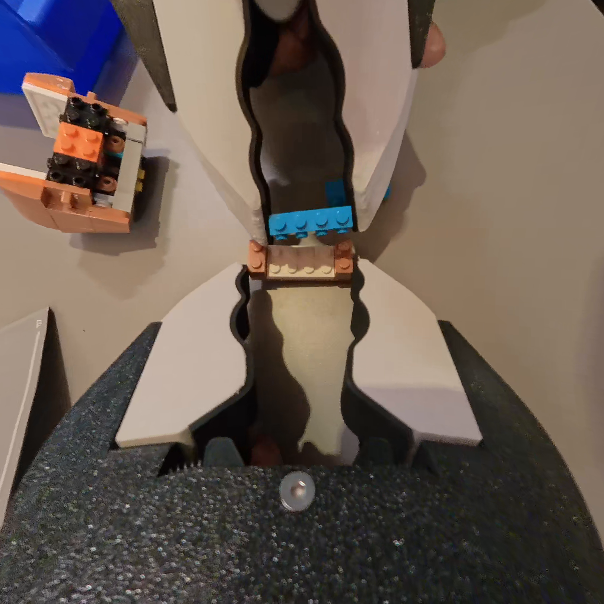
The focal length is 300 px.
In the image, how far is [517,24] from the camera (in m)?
0.173

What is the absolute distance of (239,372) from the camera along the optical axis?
0.251ft

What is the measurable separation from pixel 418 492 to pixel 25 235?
231mm

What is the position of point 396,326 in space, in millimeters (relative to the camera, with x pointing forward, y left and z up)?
(90, -28, -7)

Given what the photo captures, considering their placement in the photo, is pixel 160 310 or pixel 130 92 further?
pixel 130 92

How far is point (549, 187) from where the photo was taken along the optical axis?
14.9 cm

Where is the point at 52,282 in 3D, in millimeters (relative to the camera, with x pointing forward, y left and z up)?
(165, 139, 11)

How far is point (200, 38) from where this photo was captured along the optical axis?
8.6 cm

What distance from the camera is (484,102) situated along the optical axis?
164 millimetres

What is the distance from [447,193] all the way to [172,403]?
0.515ft

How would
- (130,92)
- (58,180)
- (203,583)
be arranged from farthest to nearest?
1. (130,92)
2. (58,180)
3. (203,583)

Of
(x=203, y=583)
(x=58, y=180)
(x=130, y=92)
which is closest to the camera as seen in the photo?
(x=203, y=583)

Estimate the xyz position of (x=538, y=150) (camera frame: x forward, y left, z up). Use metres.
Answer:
(0.154, -0.124, 0.080)

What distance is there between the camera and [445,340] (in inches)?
3.37

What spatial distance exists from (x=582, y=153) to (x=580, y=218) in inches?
1.47

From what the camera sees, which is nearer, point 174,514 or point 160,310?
point 174,514

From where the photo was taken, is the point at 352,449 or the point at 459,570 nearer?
the point at 459,570

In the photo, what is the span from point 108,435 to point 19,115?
25.5cm

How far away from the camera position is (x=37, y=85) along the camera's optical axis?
0.424 ft

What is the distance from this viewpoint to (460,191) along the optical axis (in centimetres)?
15.4

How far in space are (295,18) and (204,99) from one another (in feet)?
0.203

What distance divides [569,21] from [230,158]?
227 millimetres

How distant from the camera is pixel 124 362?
0.259 ft
